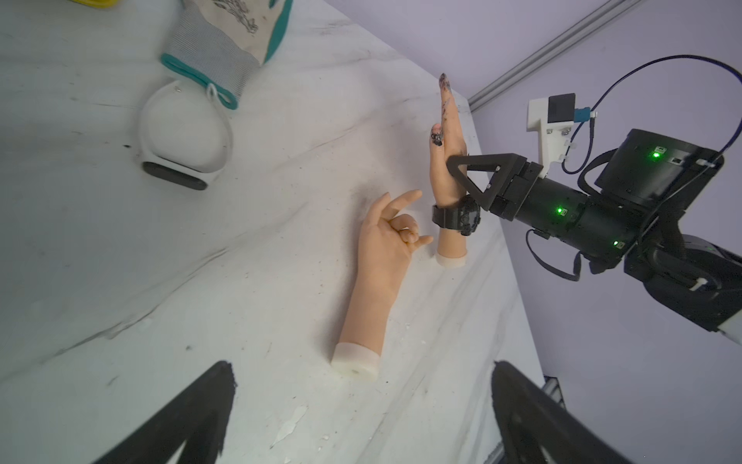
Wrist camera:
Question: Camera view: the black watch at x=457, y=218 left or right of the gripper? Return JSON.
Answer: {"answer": "right"}

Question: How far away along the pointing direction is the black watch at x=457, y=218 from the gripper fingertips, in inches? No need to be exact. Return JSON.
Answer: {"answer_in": 11}

